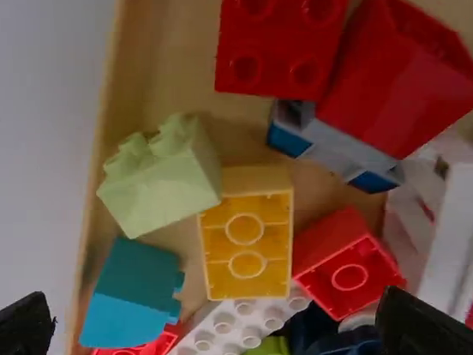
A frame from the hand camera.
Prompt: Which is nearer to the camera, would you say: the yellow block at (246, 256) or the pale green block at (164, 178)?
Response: pale green block

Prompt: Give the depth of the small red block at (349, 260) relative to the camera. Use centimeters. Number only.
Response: 12.1

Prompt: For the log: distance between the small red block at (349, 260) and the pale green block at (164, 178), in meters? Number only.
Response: 0.074

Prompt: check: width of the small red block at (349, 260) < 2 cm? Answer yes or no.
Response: no

